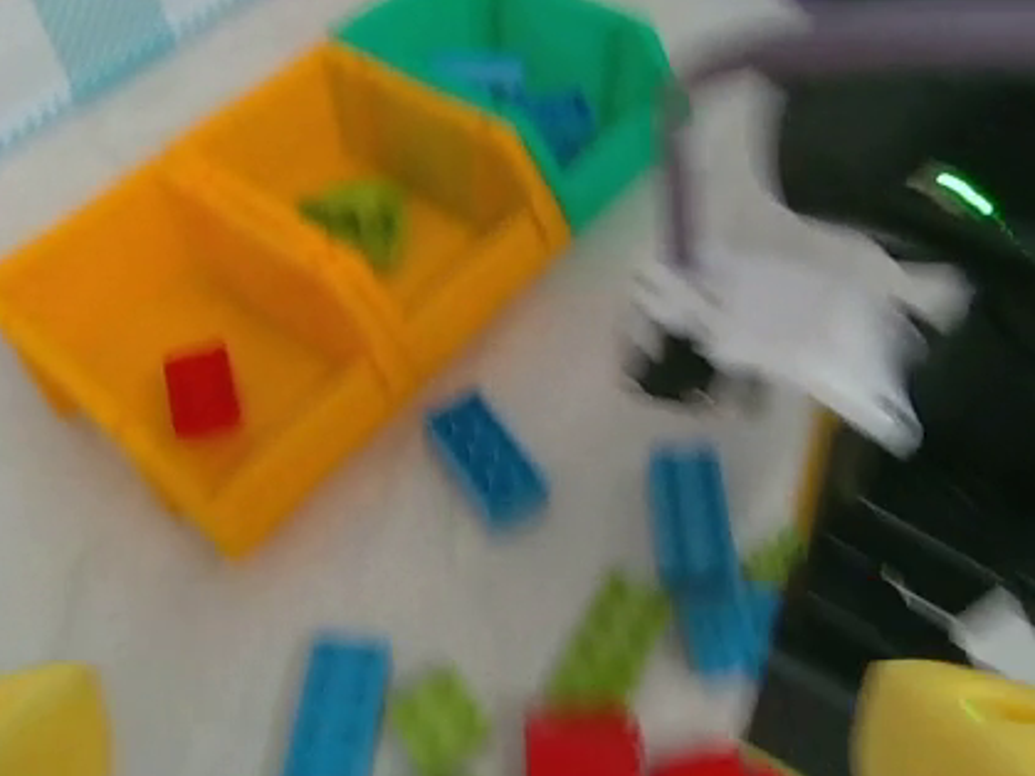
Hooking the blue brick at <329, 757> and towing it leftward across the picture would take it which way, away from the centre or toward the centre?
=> away from the centre
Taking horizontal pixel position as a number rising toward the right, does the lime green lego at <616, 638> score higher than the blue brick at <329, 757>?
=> yes
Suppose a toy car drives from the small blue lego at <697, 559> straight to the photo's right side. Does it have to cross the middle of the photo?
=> no
